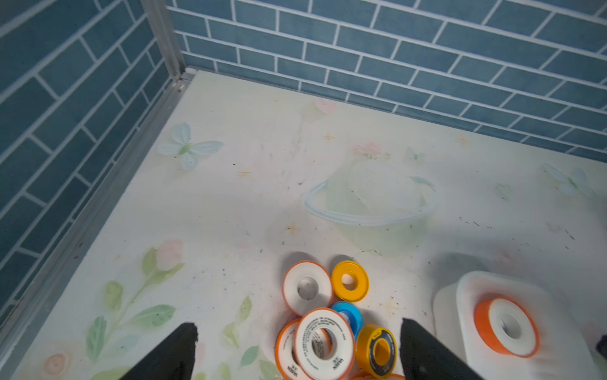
To center the black-labelled yellow roll at pixel x=376, y=343 on the tool axis, the gripper moves 0.103 meters right and 0.187 meters down.
The blue roll at pixel x=344, y=307 sits 0.233 meters from the gripper's fingertips.
For the fingertips to be even with the black-labelled yellow roll at pixel x=376, y=343, the arm must advance 0.106 meters.
